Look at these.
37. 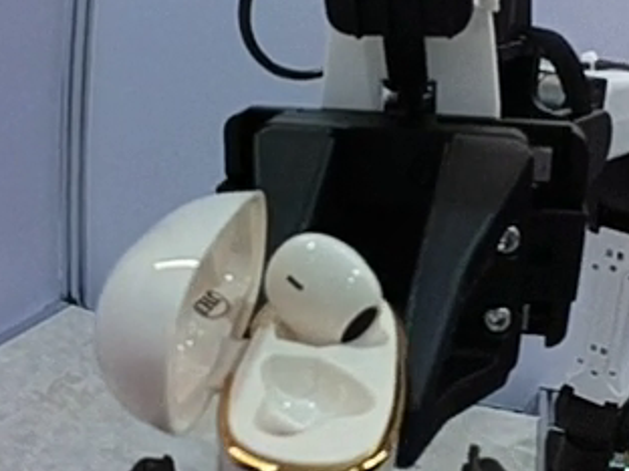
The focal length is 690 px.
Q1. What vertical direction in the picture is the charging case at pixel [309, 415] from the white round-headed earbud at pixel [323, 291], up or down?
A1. down

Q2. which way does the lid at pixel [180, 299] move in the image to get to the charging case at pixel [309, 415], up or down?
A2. down

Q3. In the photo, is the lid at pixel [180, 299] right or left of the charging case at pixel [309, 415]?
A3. left

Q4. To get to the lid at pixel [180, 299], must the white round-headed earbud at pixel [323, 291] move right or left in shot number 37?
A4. left

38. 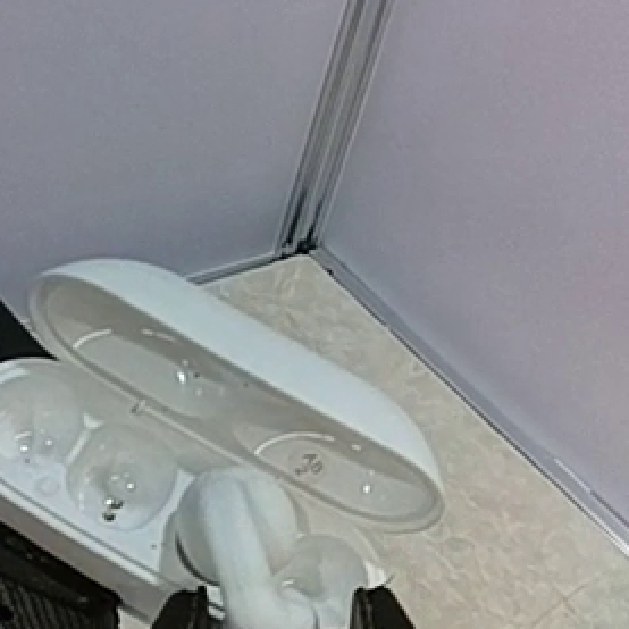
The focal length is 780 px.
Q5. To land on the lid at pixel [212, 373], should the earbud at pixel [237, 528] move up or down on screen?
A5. up

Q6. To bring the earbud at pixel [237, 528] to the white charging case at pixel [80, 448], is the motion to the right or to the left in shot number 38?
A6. left

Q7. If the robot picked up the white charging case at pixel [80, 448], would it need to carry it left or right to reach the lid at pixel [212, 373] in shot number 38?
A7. right

